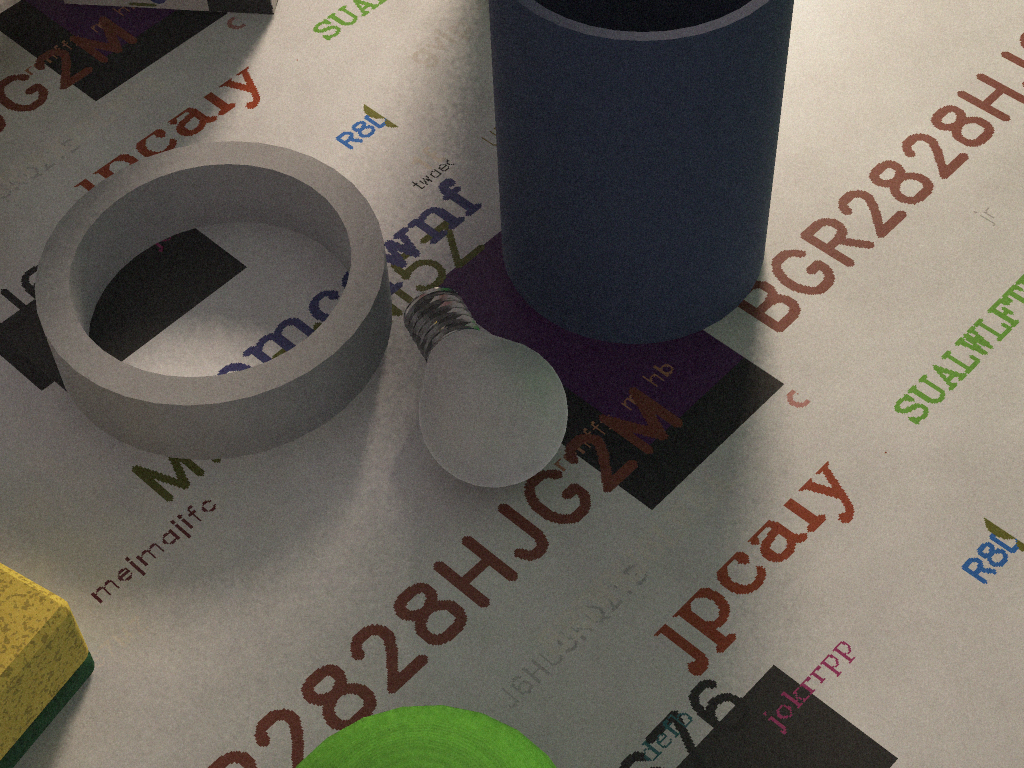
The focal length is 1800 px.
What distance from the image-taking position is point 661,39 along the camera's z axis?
407 mm

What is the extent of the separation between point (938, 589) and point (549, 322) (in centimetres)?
12.9

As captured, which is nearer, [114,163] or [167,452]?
[167,452]

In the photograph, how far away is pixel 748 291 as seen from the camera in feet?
1.65

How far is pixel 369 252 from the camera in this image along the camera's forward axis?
0.48 meters

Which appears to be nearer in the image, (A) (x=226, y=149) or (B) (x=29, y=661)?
(B) (x=29, y=661)

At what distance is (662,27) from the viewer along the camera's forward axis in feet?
1.63

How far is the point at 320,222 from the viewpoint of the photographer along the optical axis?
20.10 inches

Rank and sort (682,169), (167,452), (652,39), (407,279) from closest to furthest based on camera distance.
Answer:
(652,39) → (682,169) → (167,452) → (407,279)

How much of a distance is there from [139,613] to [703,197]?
0.574 ft

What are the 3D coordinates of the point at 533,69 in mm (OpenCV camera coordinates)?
(5, -75, 428)

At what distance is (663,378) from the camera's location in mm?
486

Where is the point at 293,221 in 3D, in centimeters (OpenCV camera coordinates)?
(-6.3, -4.7, 52.0)

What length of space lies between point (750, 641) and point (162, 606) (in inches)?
5.73

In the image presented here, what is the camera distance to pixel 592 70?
41.7 cm

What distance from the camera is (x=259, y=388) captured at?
1.502 feet

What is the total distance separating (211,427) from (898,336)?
0.19 m

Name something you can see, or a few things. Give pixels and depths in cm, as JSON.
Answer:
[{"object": "bulb", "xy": [483, 396], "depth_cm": 43.9}]
